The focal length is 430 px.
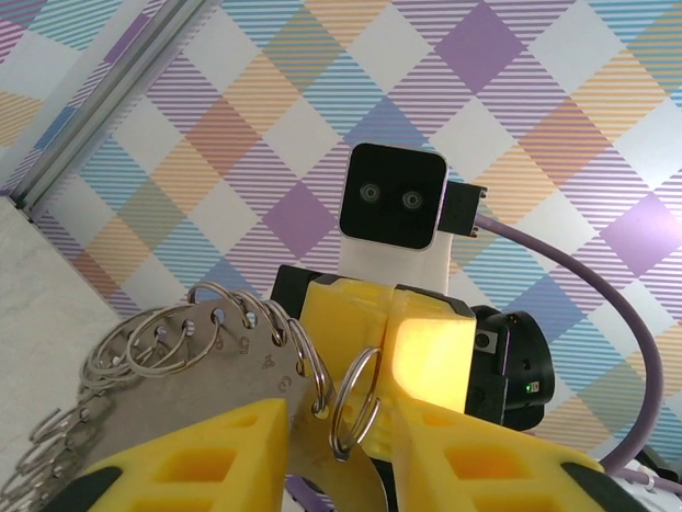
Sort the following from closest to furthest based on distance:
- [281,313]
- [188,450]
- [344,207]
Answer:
[188,450], [281,313], [344,207]

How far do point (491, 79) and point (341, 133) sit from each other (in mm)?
222

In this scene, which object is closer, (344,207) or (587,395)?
(344,207)

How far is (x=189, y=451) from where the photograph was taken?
0.231ft

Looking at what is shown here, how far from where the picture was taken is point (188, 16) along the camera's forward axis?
61.7 cm

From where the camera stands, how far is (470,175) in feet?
2.050

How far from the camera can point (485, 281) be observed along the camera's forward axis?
0.650m

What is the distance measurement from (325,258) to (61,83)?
44.2cm

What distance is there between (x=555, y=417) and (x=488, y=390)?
611 millimetres

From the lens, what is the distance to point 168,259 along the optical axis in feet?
2.321

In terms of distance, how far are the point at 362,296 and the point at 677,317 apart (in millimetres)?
700

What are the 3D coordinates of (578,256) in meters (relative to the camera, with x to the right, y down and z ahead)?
(0.345, 0.000, 0.625)

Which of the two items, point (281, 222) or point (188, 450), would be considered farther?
point (281, 222)

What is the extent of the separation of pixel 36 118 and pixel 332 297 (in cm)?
67.7

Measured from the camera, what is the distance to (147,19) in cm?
60.6

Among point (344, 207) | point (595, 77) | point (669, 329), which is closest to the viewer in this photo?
point (344, 207)

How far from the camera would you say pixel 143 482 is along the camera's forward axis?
0.060 metres

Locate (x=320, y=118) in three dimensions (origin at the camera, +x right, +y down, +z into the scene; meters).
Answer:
(-0.030, -0.203, 0.639)

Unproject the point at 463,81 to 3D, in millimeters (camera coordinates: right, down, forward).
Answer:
(171, -244, 604)

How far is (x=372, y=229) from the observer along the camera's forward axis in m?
0.185

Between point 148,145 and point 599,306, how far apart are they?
0.733m

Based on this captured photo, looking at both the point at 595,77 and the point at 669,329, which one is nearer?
the point at 595,77

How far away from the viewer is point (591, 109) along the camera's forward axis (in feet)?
1.924
